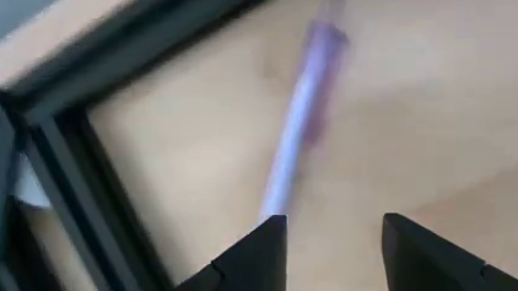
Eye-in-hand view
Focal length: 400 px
Q: How does the arm need to move the fingertips, in the gripper frame, to reach the purple pen at <301, 112>? A rough figure will do.
A: Left: 1 centimeter; up: 2 centimeters; forward: 5 centimeters.
